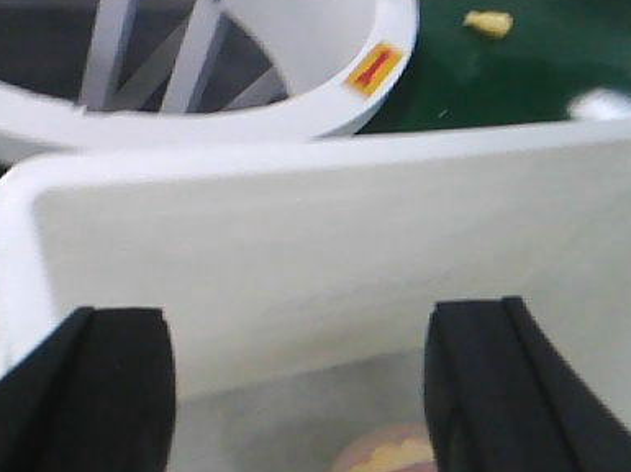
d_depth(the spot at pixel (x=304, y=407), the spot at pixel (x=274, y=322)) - 7 cm
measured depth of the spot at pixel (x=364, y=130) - 69 cm
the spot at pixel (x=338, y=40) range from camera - 74 cm
